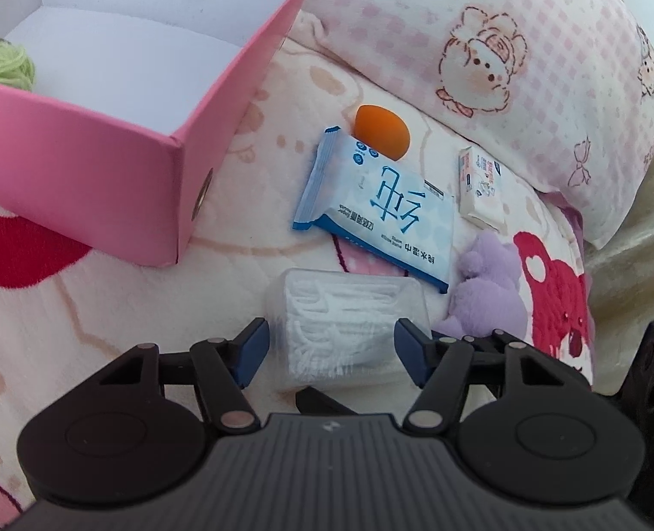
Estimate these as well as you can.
I'm wondering how far the pink box located at x=90, y=189 is from the spot at x=348, y=189.
145 mm
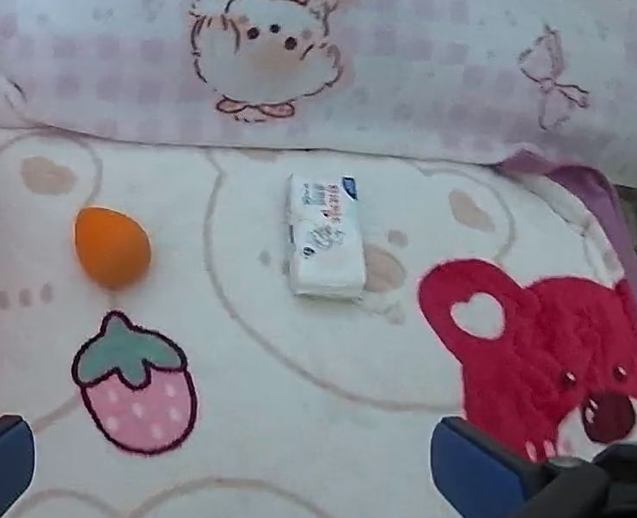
I'm wondering how far the spot at x=535, y=4 is from the blanket located at x=265, y=362.
319 mm
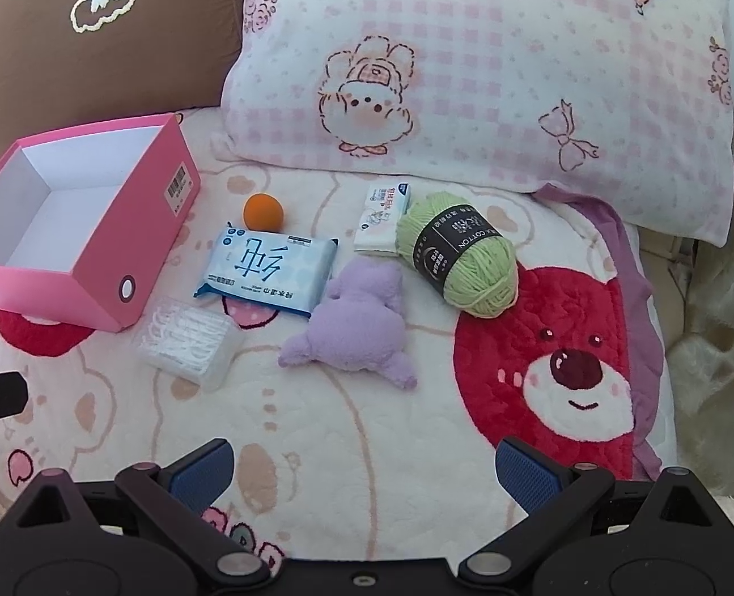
I'm wondering how far the spot at x=295, y=2 is from the small white tissue pack located at x=382, y=218.
278 mm
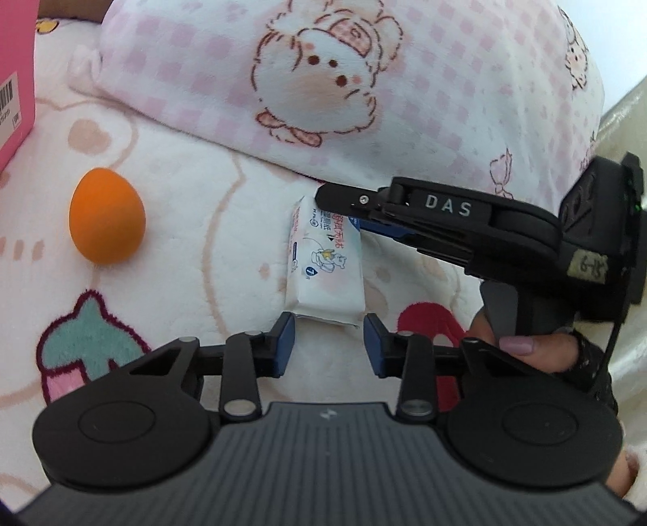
I'm wondering how far the small white tissue pack located at x=326, y=263 is from the big pink-checked pillow located at x=324, y=81.
126 mm
